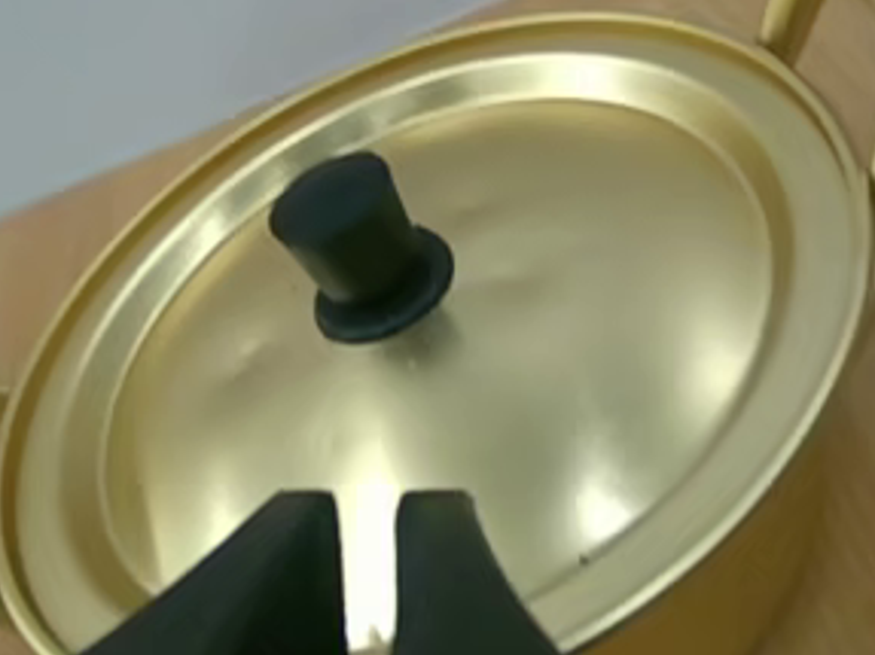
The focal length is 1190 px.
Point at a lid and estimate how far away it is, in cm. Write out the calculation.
Location: (571, 303)
Endpoints: (5, 589), (855, 164)
Size in the image = √((855 - 5)² + (589 - 164)²) = 950 px
True size ≈ 15.9 cm
Distance = focal length · true size / size in the image = 1190 · 15.9 / 950 = 19.9 cm
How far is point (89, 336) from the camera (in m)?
0.246
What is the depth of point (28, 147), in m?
0.440
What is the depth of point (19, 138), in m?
0.438
